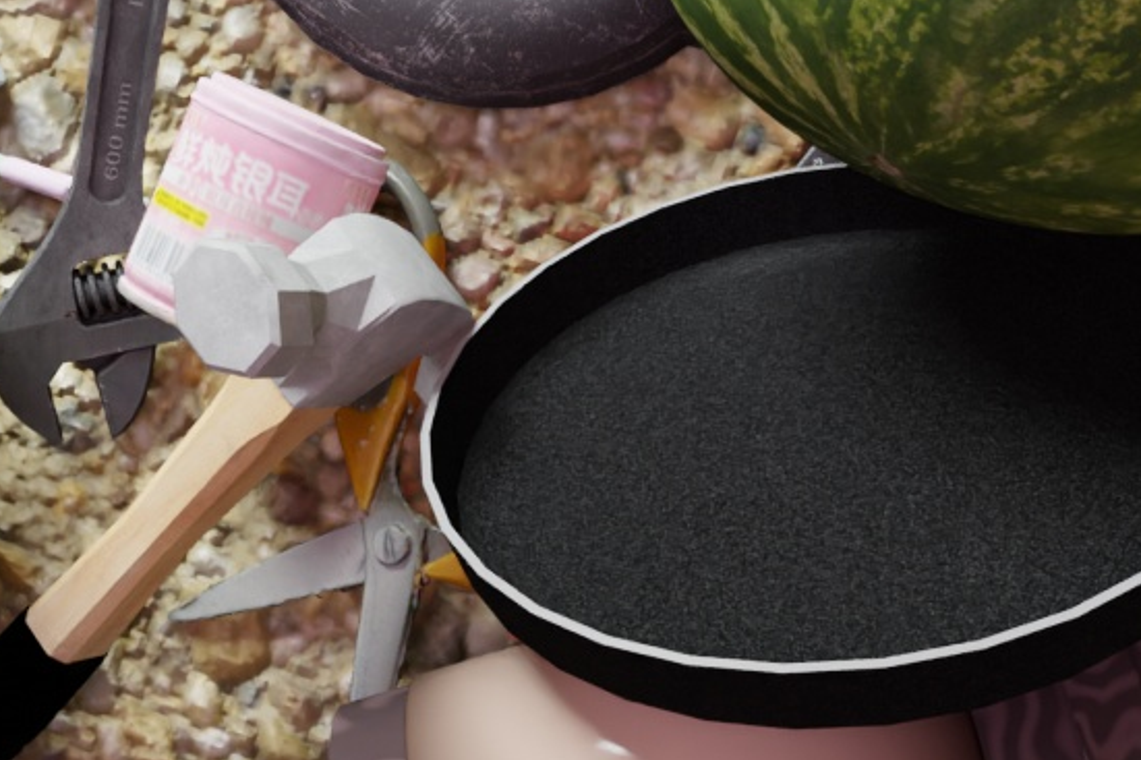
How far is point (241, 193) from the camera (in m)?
0.581
